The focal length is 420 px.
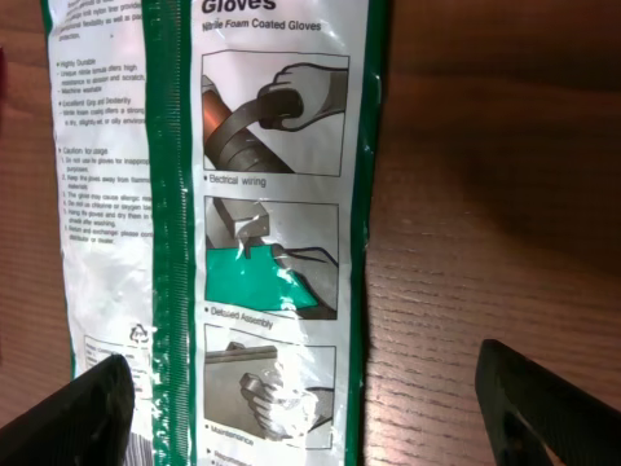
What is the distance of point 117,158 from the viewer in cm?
15.4

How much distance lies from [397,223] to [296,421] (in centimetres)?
7.7

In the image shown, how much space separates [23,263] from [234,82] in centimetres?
14.2

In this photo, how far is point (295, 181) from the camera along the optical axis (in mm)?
134

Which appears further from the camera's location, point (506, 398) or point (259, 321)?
point (259, 321)

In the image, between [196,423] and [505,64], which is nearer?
[505,64]

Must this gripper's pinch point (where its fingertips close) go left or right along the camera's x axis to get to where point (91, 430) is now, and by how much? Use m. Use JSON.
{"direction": "left", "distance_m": 0.038}

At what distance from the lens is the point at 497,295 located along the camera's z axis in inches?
5.31

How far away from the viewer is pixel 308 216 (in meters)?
0.14

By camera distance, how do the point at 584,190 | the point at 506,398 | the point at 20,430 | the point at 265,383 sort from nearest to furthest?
the point at 20,430, the point at 506,398, the point at 584,190, the point at 265,383

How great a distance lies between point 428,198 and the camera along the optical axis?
13.6 centimetres

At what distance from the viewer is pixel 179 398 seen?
15.8 centimetres

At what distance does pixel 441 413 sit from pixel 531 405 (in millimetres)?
75

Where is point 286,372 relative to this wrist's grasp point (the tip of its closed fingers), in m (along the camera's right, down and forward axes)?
(-0.004, 0.013, 0.048)

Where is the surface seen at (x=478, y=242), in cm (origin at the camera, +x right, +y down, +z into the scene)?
(5.3, 0.3, 13.4)

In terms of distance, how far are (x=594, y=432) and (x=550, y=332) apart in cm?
7.8

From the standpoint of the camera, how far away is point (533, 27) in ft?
0.40

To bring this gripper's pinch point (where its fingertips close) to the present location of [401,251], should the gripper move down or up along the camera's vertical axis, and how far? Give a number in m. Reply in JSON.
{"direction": "up", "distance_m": 0.028}

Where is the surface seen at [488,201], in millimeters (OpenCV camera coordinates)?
(55, -10, 132)

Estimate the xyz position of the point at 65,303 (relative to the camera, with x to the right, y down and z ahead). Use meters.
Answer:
(-0.113, 0.033, 0.188)

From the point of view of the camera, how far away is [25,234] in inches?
7.47

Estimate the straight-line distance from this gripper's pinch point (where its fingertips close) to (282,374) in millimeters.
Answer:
51

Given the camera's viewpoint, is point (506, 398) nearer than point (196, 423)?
Yes

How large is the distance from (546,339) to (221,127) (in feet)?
0.40

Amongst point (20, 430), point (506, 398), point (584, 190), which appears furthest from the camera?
point (584, 190)

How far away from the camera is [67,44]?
0.510 feet
